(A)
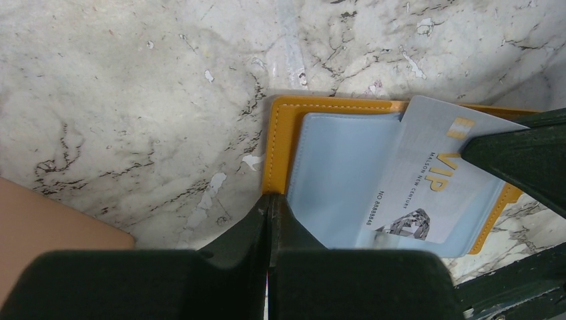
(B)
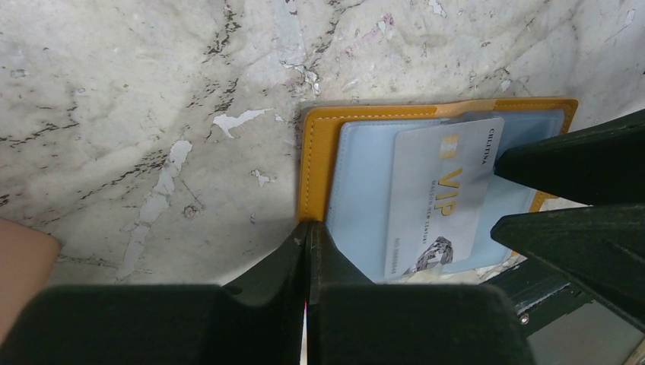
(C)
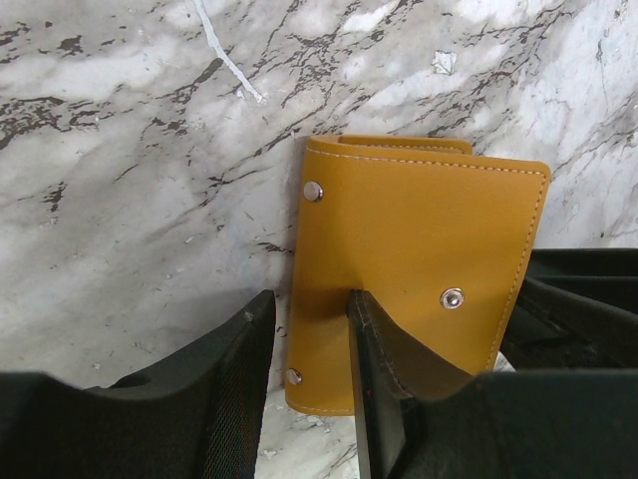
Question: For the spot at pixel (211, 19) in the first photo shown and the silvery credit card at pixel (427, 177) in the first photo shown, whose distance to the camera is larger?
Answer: The silvery credit card at pixel (427, 177) in the first photo shown is the more distant one.

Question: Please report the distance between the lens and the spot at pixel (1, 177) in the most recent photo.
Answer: Roughly 4.0 inches from the viewpoint.

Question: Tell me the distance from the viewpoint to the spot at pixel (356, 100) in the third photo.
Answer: Maybe 5.6 inches.

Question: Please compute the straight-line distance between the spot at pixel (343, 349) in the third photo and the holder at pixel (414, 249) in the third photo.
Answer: Somewhere around 1.8 inches.

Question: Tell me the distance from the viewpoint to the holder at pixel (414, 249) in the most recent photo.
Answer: It's roughly 5.7 inches from the lens.

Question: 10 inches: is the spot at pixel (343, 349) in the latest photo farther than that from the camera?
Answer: no

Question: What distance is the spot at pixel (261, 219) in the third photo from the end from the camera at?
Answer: That's 4.1 inches.

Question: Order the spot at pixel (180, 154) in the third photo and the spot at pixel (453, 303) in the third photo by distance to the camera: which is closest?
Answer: The spot at pixel (180, 154) in the third photo is the nearer one.

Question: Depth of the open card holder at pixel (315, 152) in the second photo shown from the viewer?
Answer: The depth is 5.2 inches.

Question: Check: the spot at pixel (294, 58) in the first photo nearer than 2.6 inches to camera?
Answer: no

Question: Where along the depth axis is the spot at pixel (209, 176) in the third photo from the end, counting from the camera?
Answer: The spot at pixel (209, 176) in the third photo from the end sits about 5.5 inches away.

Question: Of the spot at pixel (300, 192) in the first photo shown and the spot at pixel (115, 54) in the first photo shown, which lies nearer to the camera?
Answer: The spot at pixel (115, 54) in the first photo shown is in front.

